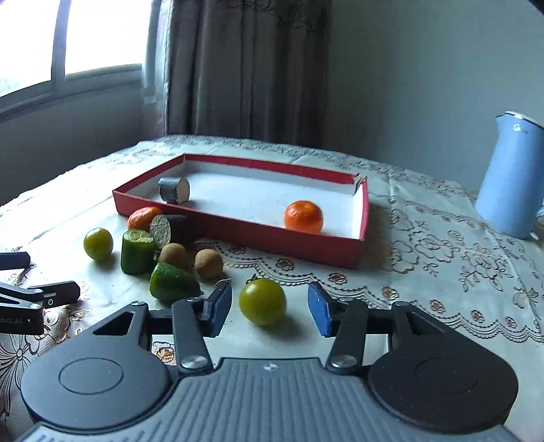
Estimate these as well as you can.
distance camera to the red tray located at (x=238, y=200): 356 mm.
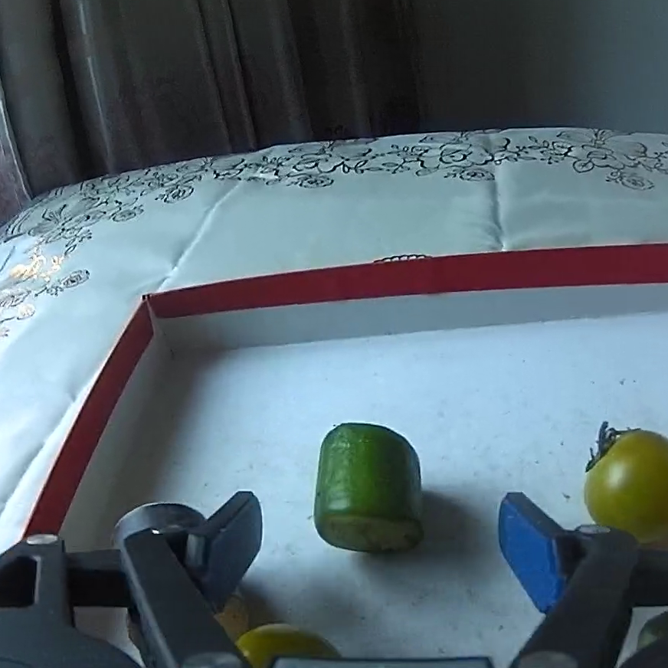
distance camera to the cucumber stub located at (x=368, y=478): 160 mm.
